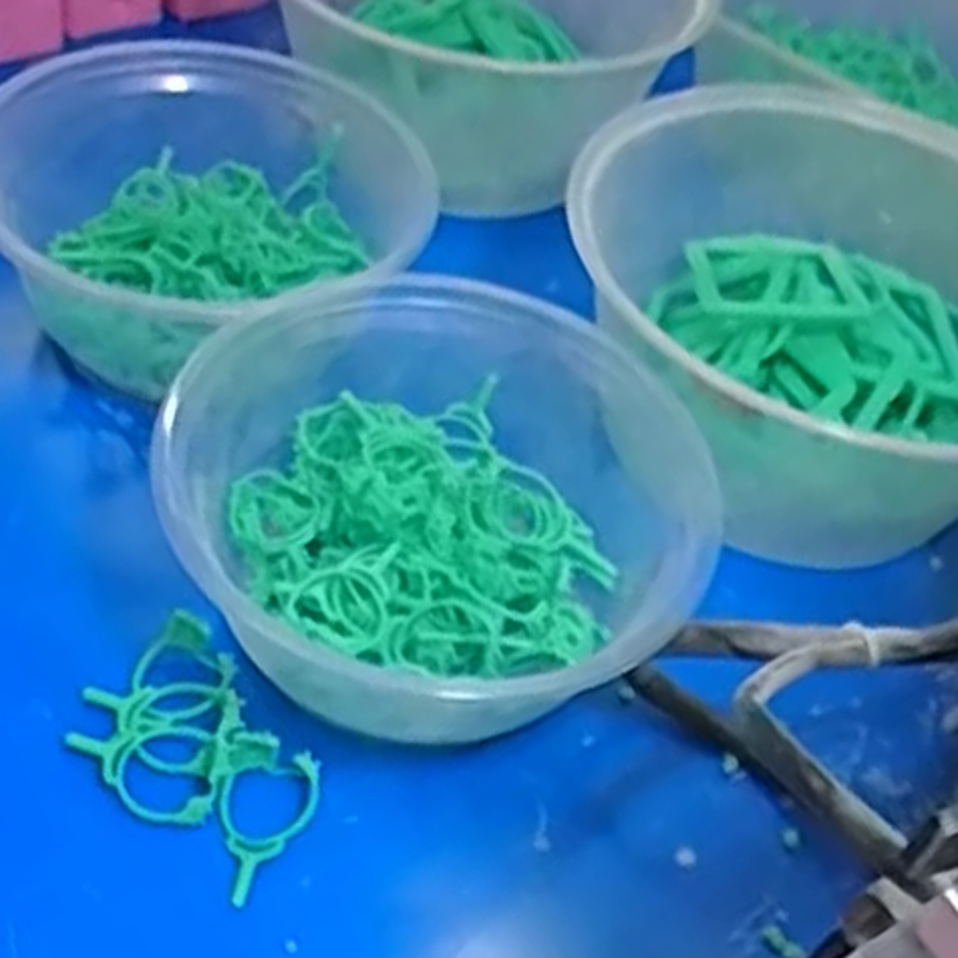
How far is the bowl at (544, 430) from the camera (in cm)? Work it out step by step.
Edge pixels: (155, 508), (723, 508)
Physical size ≈ 14.8 cm
Size in the image = 723 - 155 = 568 px
Focal length ≈ 1360 px
Depth = focal length * physical size / size in the image = 1360 * 14.8 / 568 = 35.4 cm
